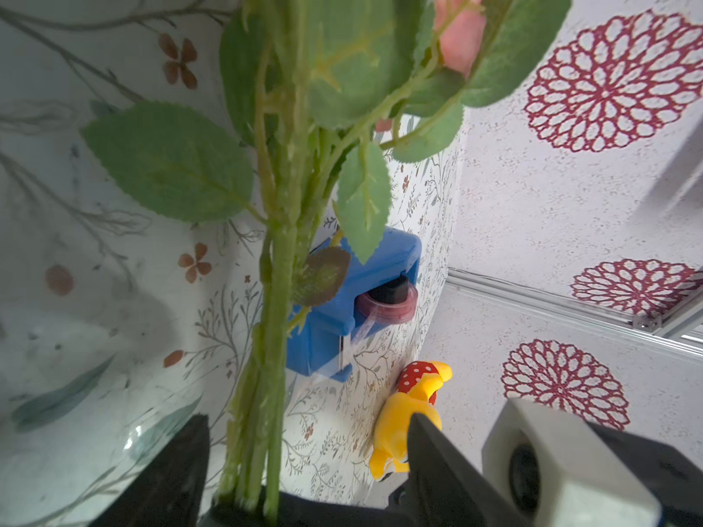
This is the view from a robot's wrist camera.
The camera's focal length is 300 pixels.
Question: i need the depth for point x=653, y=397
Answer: Looks like 62.9cm.

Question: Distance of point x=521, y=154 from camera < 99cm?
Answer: Yes

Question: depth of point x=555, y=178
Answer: 52.7cm from the camera.

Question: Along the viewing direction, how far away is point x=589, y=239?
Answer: Roughly 58.8cm.

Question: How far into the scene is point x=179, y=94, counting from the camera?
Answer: Approximately 8.2cm.

